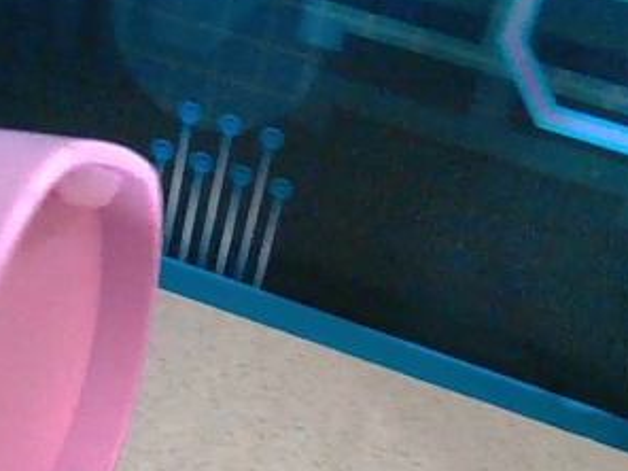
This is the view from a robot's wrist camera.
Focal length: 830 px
(1) what depth is point x=223, y=336 at
[cm]
Solution: Approximately 64.2 centimeters.
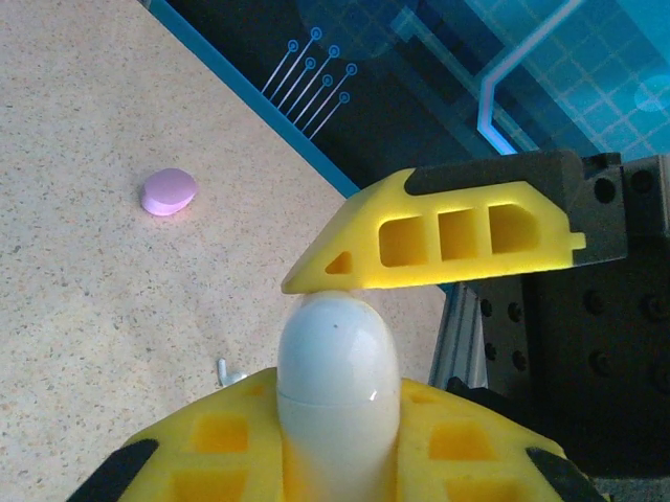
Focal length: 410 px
(2) what depth is point x=49, y=155 at
[cm]
Solution: Approximately 37.7 centimeters.
